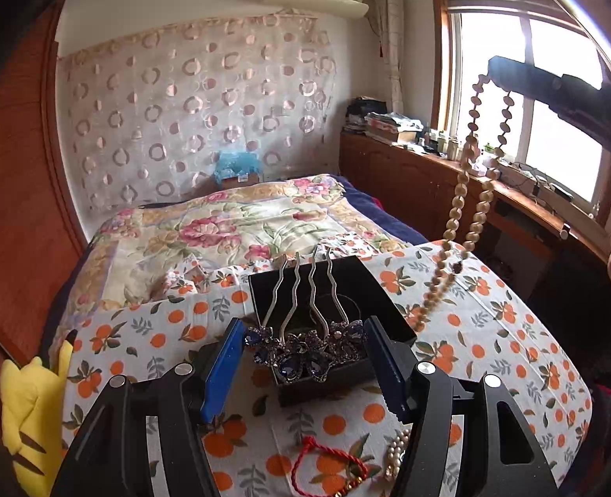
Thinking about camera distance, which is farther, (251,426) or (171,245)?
(171,245)

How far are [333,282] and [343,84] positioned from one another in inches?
86.25

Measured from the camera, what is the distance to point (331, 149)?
2110mm

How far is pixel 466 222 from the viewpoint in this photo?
46.26 inches

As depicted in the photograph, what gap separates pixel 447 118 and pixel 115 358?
2.258 meters

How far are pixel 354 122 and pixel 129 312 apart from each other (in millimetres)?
2183

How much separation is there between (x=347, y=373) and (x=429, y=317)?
0.161 metres

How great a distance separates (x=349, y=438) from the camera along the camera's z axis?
15.8 cm

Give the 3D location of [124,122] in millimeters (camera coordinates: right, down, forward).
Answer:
(-1363, -975, 1252)

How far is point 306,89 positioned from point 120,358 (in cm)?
211.8

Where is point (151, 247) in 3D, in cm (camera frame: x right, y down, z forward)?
(-66.2, -1.4, 88.8)

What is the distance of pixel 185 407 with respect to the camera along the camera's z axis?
0.167 ft

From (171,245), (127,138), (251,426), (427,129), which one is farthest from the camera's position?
(427,129)

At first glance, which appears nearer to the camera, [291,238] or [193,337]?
[193,337]

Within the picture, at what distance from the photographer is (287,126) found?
1851mm

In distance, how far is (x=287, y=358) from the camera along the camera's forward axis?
0.107 m

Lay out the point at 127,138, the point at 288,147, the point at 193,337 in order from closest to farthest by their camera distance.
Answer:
1. the point at 193,337
2. the point at 127,138
3. the point at 288,147

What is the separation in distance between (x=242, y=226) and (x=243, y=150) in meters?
1.137

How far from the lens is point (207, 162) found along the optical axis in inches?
69.48

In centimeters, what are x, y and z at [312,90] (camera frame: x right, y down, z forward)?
(5.8, -134.6, 173.2)

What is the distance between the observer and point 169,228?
1.011m

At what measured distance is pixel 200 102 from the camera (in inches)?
57.86

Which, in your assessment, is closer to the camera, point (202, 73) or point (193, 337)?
point (193, 337)
